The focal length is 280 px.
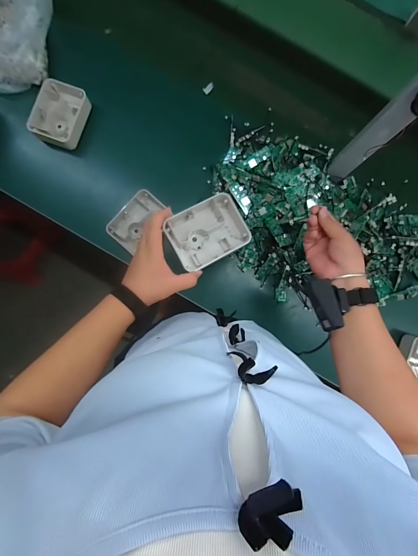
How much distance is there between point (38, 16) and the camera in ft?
1.91

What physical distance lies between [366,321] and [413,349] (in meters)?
0.32

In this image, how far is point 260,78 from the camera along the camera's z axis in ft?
2.23

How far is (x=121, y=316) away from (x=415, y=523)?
361 mm

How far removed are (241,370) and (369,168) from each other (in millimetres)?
624

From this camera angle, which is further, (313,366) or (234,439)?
(313,366)

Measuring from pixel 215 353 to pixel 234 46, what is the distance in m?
0.73

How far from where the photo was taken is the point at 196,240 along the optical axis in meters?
0.50

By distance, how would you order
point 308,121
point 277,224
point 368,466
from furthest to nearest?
point 308,121 > point 277,224 > point 368,466

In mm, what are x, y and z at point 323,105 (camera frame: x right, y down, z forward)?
(287, -432, 705)

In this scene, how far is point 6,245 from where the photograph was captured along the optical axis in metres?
1.08

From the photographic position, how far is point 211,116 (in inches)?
26.64

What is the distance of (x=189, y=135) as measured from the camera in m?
0.68

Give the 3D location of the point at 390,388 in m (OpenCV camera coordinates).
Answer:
(0.224, 0.136, 0.347)

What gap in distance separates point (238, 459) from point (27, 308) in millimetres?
1334

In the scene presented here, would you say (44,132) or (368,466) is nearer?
(368,466)

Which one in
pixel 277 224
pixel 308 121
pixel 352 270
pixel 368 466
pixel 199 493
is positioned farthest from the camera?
pixel 308 121

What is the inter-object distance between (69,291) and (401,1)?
1.50 m

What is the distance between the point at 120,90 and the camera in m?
0.66

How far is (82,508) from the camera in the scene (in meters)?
0.15

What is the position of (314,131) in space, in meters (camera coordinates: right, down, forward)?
(0.252, -0.352, 0.675)

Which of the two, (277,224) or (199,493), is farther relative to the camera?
(277,224)

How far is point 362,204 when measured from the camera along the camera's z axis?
63.4 cm
